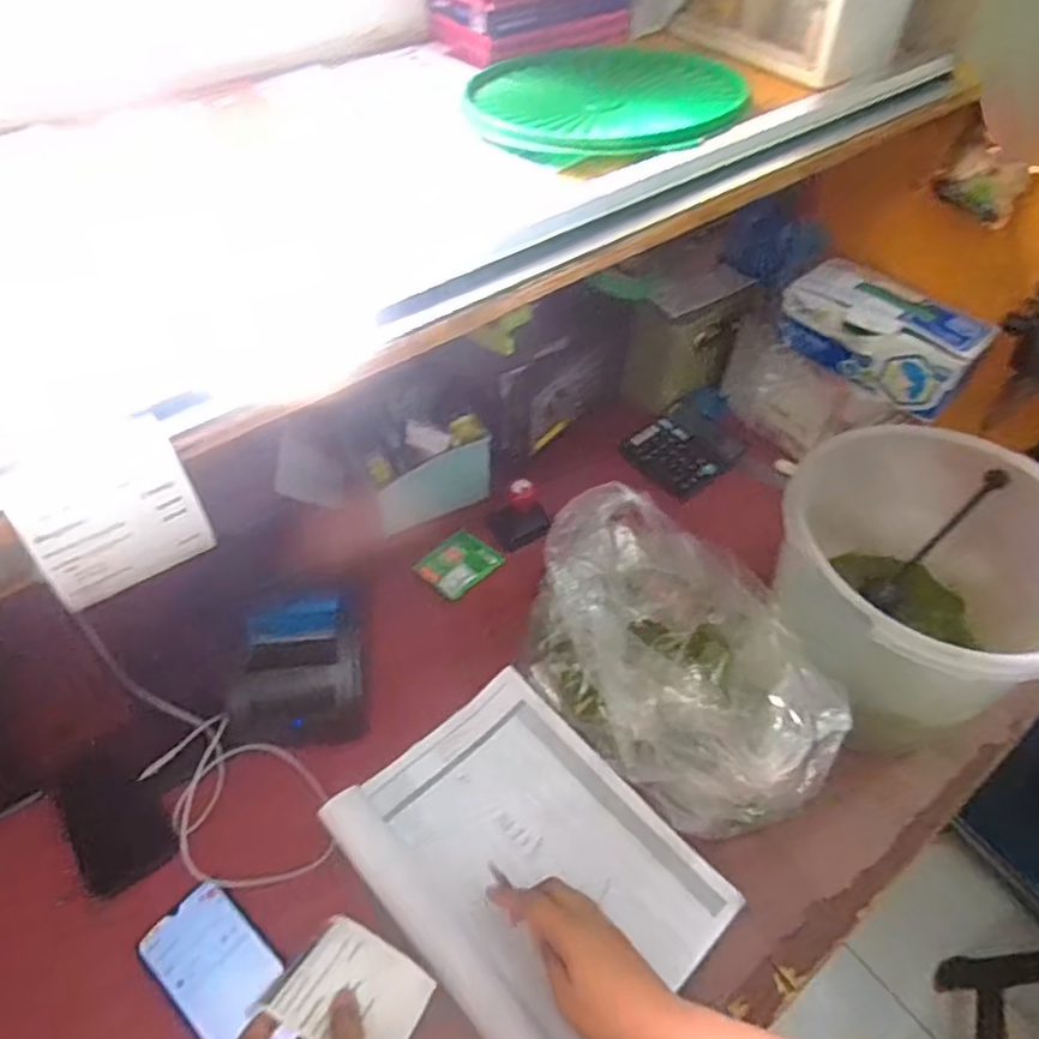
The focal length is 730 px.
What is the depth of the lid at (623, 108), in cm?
66.5
